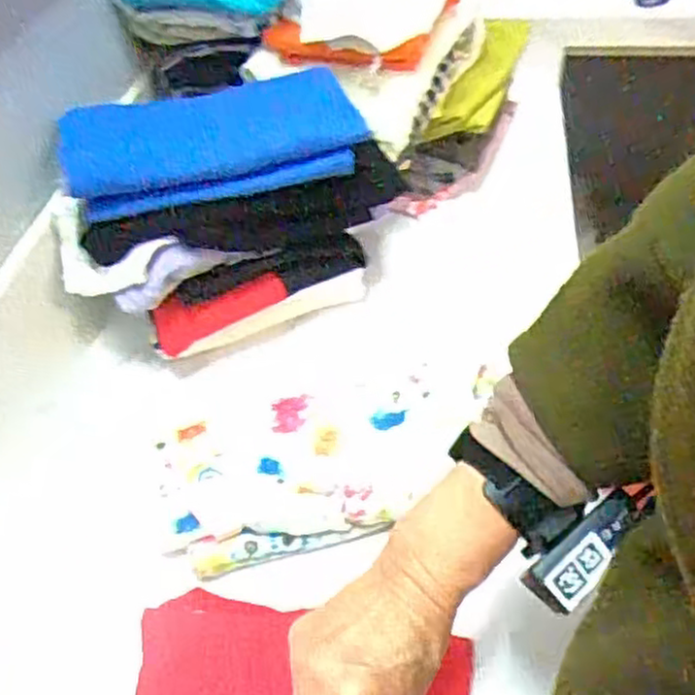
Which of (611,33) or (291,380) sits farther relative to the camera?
(611,33)

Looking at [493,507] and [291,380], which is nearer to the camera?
[493,507]

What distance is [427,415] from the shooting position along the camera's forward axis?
626 millimetres

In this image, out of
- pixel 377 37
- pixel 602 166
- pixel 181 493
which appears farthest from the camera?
pixel 377 37

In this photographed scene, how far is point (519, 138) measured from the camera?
107.7cm

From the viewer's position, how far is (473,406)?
0.65 metres

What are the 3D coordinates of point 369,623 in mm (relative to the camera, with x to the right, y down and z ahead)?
(11, 137, 368)

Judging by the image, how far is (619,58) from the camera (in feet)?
3.35

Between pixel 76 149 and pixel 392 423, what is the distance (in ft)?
1.16

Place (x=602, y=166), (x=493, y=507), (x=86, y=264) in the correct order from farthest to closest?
(x=602, y=166) → (x=86, y=264) → (x=493, y=507)

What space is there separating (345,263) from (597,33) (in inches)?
22.41

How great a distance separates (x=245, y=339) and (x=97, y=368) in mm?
142

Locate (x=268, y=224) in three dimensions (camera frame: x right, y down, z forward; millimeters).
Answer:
(-72, -112, 676)

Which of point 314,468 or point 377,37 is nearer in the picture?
point 314,468

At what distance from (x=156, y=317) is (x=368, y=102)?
0.30 meters

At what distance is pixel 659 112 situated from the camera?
1036 mm

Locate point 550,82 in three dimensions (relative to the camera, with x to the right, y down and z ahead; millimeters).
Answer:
(284, -371, 1039)

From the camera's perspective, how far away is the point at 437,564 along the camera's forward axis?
1.259 ft

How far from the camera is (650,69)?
40.25 inches

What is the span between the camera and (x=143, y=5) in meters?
0.79

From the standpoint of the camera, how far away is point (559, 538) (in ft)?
1.29

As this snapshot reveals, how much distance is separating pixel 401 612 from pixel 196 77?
68.2cm

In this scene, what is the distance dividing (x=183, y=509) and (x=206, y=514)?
0.03 meters
